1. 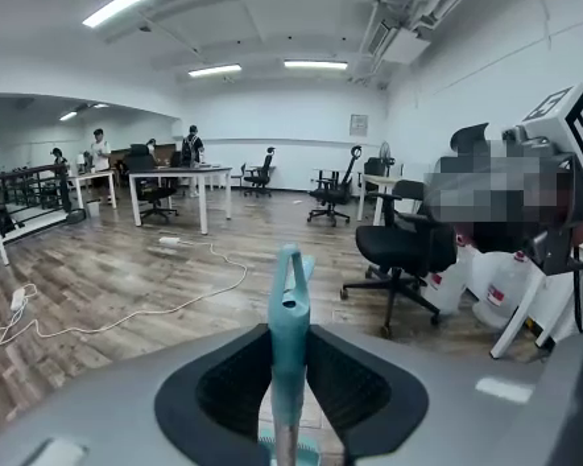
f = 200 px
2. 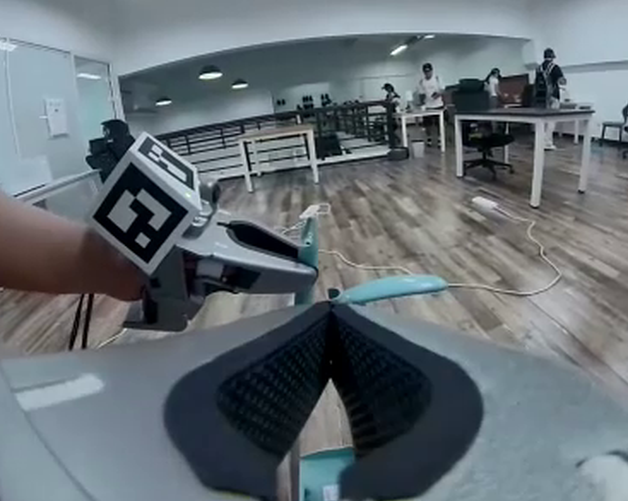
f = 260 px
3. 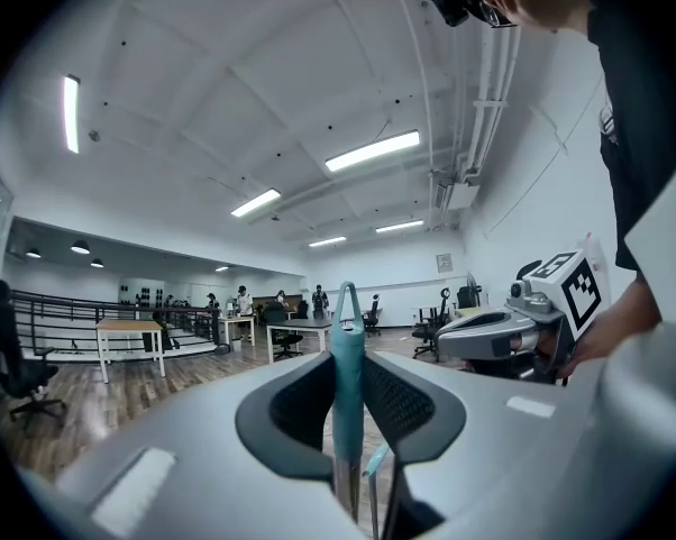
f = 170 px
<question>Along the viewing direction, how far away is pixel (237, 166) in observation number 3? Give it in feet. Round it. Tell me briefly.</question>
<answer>Somewhere near 9 feet.</answer>
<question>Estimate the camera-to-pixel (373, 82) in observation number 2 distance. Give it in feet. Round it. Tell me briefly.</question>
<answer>About 14 feet.</answer>
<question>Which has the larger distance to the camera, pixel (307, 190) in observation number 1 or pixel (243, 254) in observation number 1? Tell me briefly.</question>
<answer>pixel (307, 190) in observation number 1</answer>
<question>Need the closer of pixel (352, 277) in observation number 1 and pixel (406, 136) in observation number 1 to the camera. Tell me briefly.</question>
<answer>Pixel (352, 277) in observation number 1 is closer.</answer>
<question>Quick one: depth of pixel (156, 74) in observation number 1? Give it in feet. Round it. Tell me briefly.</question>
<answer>Estimated at 11 feet.</answer>
